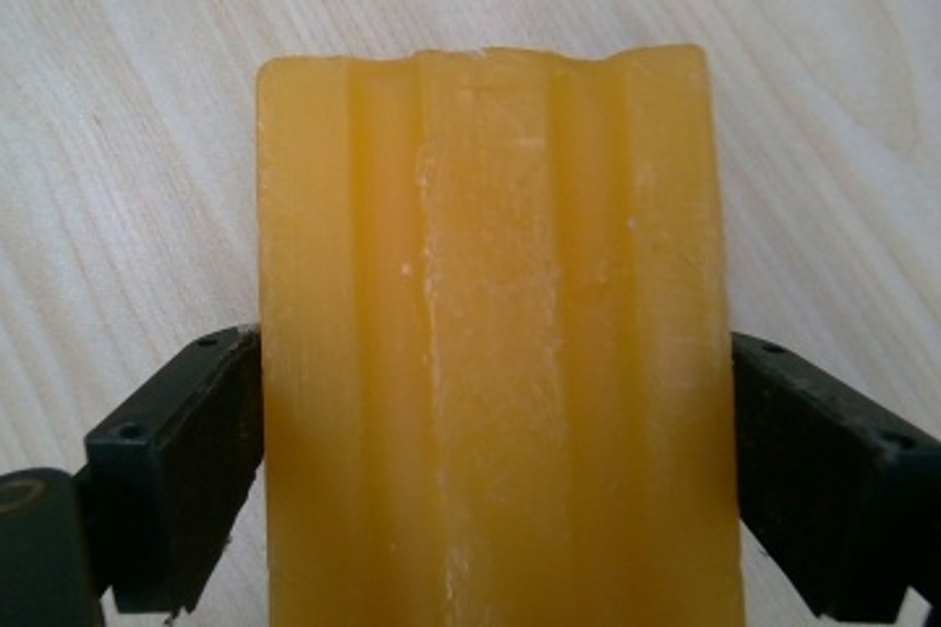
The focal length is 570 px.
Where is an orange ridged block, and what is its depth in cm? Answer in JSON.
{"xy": [497, 340], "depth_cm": 8.5}
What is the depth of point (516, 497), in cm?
8.5
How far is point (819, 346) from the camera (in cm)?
11.5
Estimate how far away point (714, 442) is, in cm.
7.5
